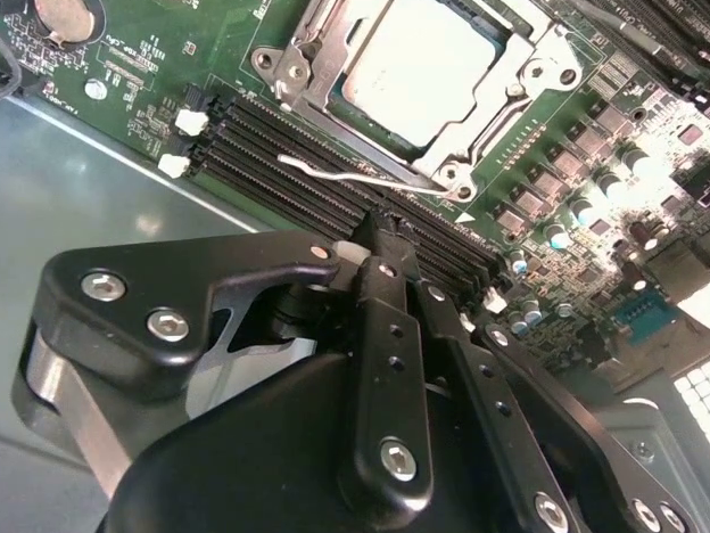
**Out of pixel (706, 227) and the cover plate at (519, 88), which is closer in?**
The cover plate at (519, 88)

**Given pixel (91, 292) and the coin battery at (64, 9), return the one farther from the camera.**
The coin battery at (64, 9)

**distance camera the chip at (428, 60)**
15.2 cm

